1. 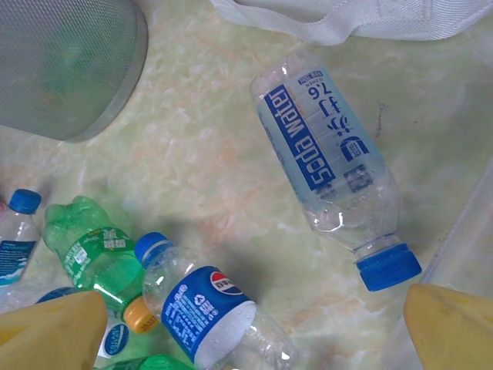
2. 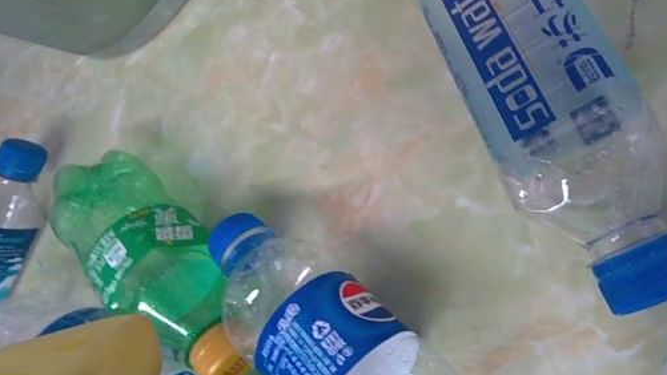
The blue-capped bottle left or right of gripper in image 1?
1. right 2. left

1.

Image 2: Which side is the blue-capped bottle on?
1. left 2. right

2.

